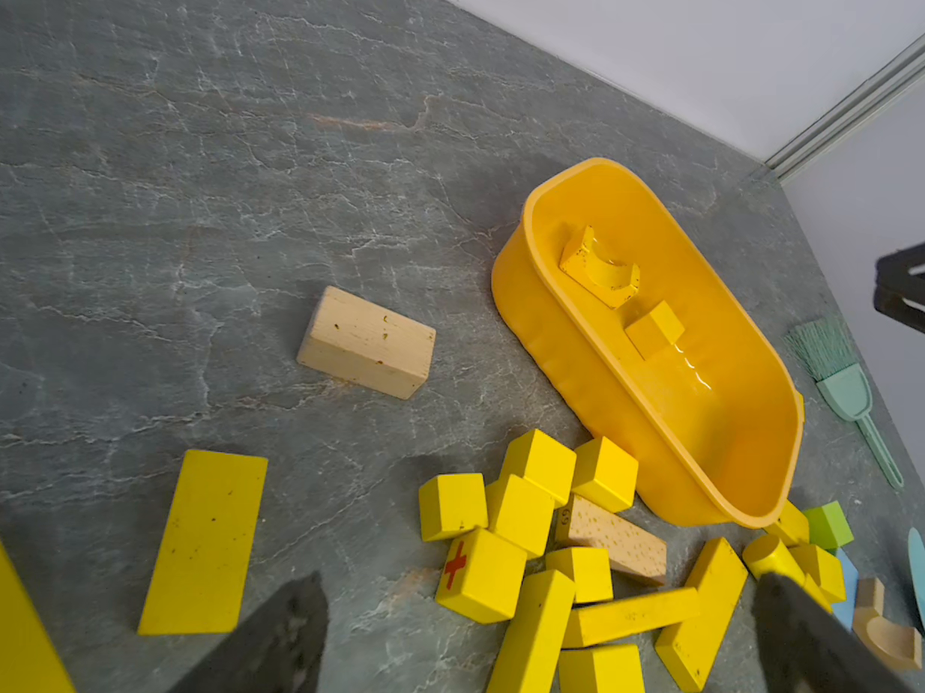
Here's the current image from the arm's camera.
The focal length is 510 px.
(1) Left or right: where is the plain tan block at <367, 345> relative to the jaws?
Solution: Left.
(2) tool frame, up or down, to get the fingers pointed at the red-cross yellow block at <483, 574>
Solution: Down.
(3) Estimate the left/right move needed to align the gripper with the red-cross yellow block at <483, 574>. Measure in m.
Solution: 0.020 metres to the left.
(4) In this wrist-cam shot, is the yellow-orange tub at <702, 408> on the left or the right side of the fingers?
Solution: Right.
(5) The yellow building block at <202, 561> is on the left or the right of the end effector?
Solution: Left.
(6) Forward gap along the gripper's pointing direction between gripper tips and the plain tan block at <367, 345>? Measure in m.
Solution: 0.153 metres.
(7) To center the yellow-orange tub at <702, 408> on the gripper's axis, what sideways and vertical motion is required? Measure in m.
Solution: 0.145 metres to the right, then 0.160 metres down.
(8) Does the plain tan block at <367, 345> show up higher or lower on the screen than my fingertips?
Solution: Higher.
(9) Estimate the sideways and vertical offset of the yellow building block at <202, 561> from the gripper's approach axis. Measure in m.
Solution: 0.121 metres to the left, then 0.072 metres down.
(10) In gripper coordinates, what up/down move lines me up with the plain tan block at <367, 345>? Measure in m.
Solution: 0.033 metres down.
